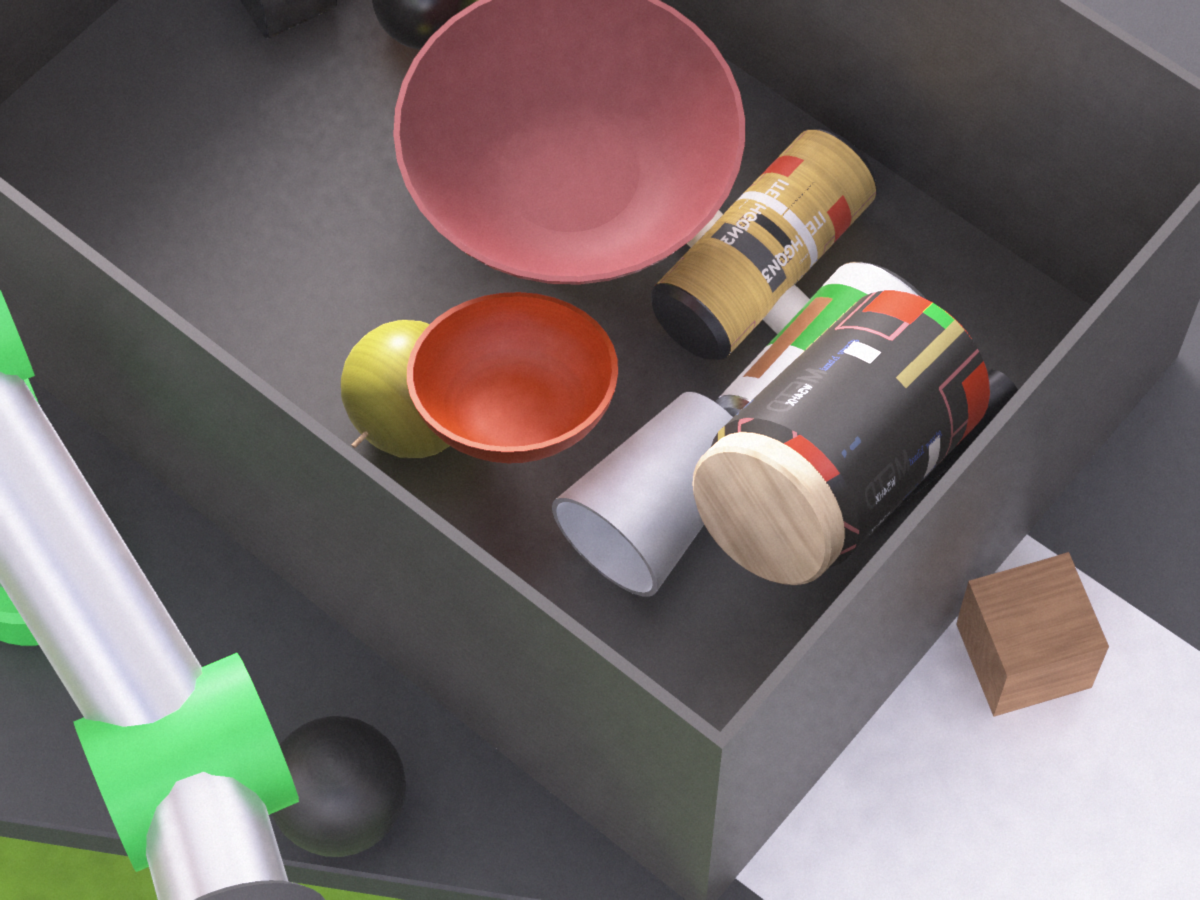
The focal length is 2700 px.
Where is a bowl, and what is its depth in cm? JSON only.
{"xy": [569, 135], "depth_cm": 139.1}
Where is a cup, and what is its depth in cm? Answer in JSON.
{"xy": [643, 497], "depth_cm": 132.1}
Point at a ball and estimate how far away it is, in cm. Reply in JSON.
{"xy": [341, 786], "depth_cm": 125.7}
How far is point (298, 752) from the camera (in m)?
1.266
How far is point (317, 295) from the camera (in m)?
1.450
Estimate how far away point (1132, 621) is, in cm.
136.4
